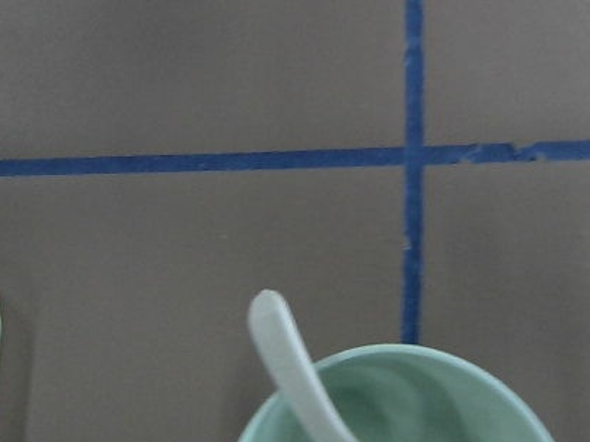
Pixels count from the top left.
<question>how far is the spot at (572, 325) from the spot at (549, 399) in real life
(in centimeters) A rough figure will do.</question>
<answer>4 cm</answer>
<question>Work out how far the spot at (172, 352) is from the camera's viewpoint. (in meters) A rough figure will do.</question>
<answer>0.35 m</answer>
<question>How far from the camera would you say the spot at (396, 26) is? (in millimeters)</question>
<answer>347 mm</answer>
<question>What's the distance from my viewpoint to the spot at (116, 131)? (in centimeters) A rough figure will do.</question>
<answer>38 cm</answer>
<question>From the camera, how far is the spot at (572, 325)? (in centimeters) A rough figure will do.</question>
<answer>30 cm</answer>
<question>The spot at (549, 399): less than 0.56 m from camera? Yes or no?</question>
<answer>Yes</answer>
